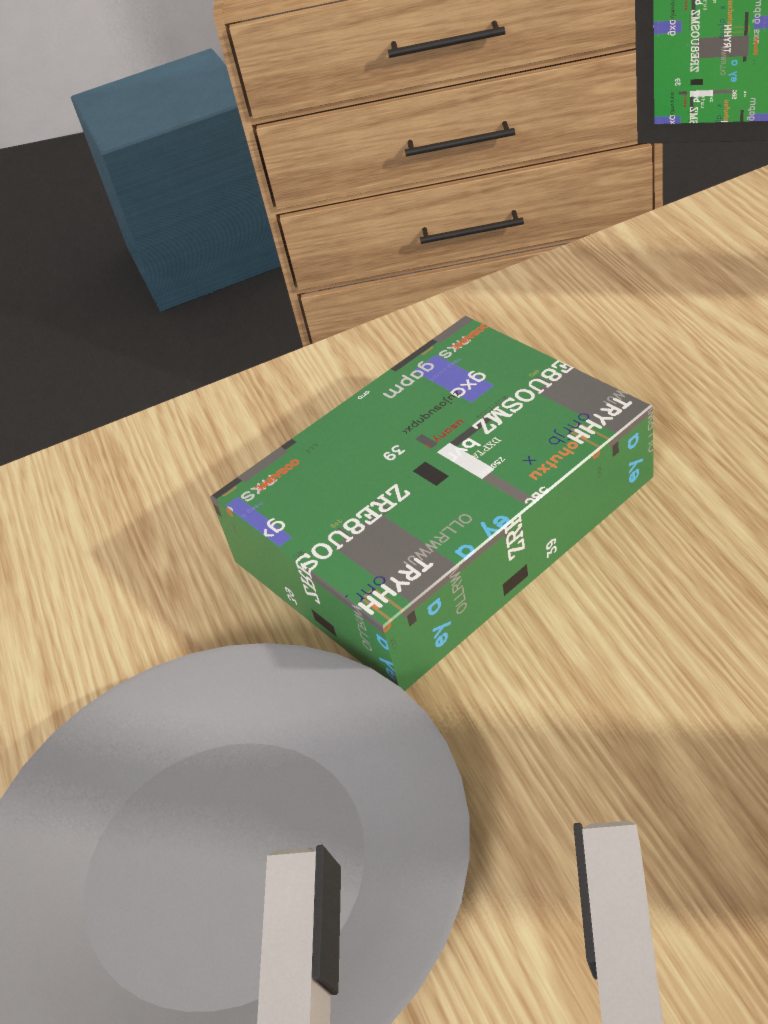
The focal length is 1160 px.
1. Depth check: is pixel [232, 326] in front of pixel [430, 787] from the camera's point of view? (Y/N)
N
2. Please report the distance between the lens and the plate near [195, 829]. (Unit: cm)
48.9 centimeters
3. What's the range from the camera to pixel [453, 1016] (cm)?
42.0 centimeters
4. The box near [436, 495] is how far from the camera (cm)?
54.0 centimeters
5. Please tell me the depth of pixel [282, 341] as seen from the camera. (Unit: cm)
231.6 centimeters
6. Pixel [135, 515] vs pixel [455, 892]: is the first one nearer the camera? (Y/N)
N
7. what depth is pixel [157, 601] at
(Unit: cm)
59.2 centimeters
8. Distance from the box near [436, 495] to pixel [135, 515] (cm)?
19.1 centimeters
